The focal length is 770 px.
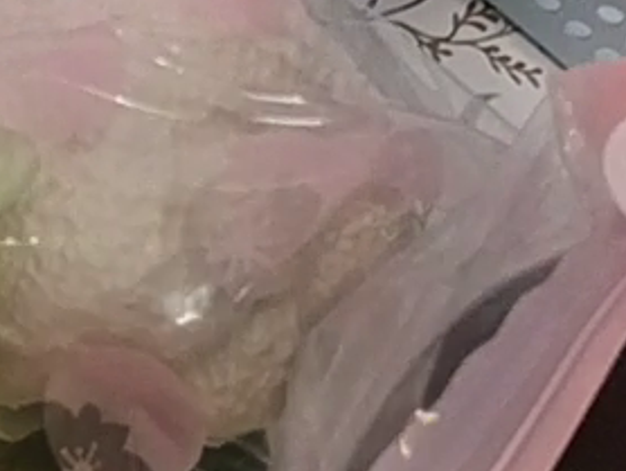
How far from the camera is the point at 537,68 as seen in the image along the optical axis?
26.3cm

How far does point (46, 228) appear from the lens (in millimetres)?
153

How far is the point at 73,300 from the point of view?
0.15m

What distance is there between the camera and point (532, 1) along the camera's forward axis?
240mm

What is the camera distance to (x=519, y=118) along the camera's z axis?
0.26m

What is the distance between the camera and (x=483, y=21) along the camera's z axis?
25.6 cm

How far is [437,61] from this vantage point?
24.4 cm

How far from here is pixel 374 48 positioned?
0.23 meters
